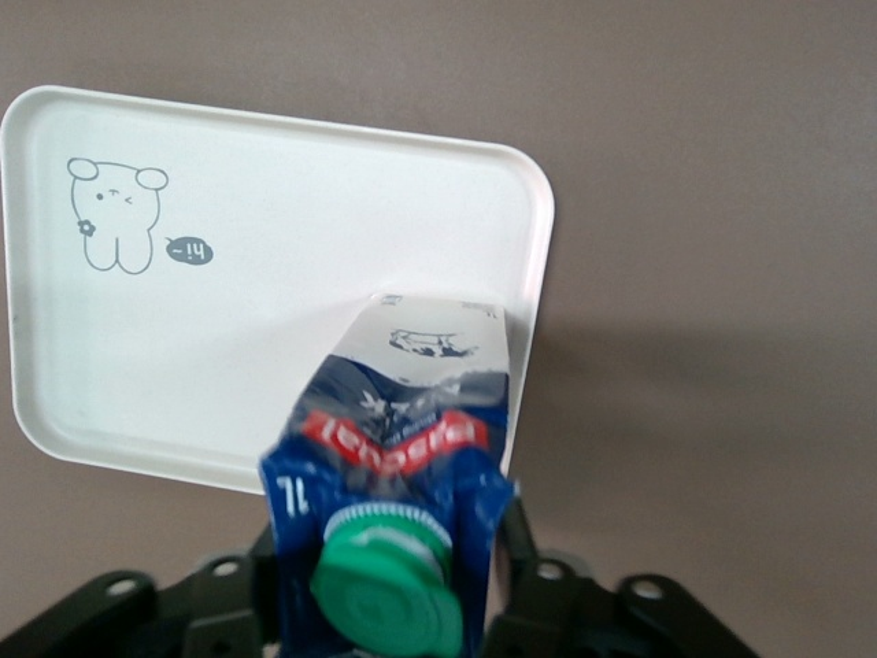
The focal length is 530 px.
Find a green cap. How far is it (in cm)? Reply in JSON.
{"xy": [378, 588], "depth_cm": 10.4}
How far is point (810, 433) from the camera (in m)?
0.30
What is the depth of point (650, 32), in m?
0.27
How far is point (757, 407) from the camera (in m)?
0.30
